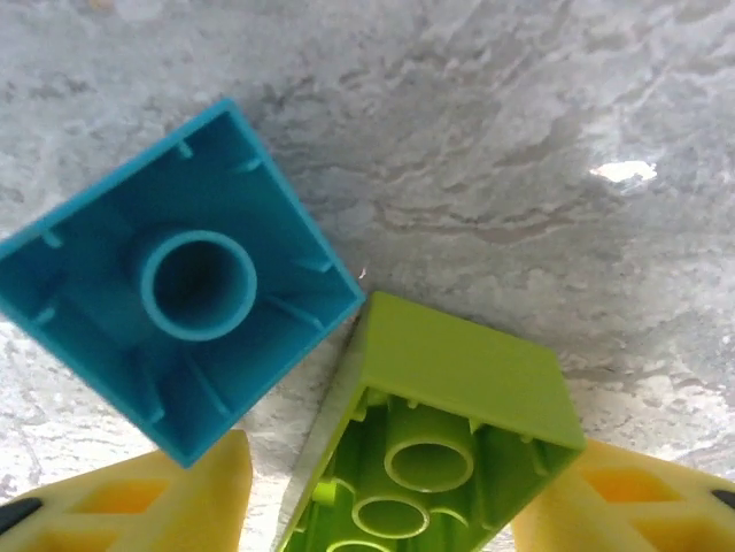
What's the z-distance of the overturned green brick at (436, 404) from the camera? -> That's 5.6 cm.
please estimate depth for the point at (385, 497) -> About 7.2 cm from the camera.
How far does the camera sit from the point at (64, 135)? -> I'd estimate 6.5 cm.
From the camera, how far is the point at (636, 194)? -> Somewhere near 6.3 cm.
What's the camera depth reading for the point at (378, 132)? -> Depth: 6.1 cm.
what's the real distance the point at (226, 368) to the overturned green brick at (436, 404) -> approx 3.0 cm
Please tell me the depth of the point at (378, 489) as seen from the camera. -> That's 7.3 cm.
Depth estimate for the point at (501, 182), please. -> Somewhere near 6.3 cm.
